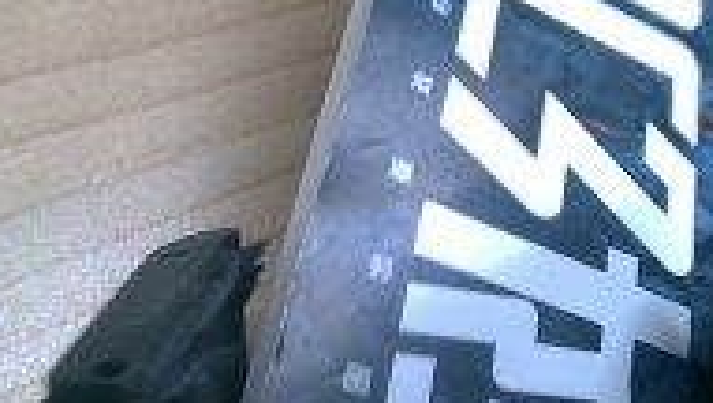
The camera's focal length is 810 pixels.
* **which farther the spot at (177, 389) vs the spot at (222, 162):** The spot at (222, 162)
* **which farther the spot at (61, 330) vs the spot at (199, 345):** The spot at (61, 330)
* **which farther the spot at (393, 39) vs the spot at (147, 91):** The spot at (147, 91)
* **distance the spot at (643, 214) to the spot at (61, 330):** 8 cm
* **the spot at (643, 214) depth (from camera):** 10 cm
